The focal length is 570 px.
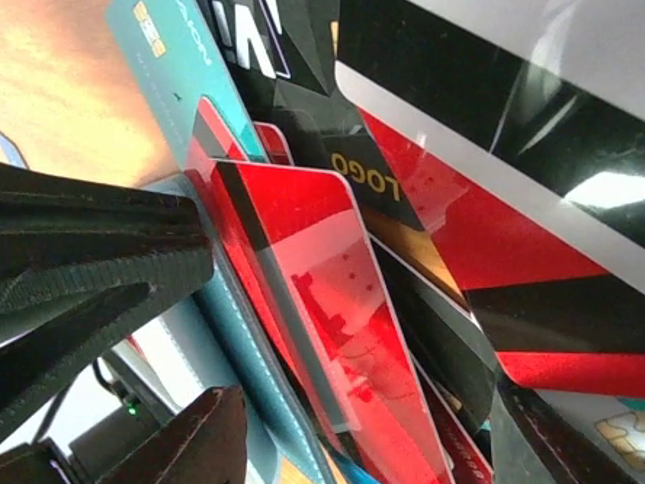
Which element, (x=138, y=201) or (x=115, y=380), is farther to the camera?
(x=115, y=380)

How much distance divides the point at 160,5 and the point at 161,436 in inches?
3.05

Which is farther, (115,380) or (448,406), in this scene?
(115,380)

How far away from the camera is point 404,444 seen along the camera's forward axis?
0.402ft

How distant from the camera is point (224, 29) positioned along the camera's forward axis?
9.8 cm

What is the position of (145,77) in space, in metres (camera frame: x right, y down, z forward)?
(-0.041, -0.038, 0.133)

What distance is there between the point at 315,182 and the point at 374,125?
2.1 cm

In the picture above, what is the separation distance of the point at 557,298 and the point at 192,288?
9.2cm

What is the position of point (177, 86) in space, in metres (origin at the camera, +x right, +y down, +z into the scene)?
(-0.030, -0.033, 0.121)

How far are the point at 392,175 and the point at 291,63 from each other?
0.080 ft

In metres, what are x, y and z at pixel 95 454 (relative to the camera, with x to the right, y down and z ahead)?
(-0.170, 0.159, 0.449)

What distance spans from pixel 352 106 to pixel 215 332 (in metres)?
0.118

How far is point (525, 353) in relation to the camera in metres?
0.079

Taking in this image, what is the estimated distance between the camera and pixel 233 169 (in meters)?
0.119

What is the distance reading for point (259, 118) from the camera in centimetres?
10.4

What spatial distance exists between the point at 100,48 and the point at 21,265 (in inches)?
2.96

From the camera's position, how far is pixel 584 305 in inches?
2.58

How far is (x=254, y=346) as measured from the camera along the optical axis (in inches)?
6.09

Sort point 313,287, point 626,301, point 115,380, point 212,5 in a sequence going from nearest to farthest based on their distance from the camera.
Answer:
point 626,301 → point 212,5 → point 313,287 → point 115,380

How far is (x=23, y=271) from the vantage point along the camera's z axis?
0.106 meters

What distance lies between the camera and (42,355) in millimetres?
130

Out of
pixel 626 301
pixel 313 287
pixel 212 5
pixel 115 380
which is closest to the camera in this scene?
pixel 626 301
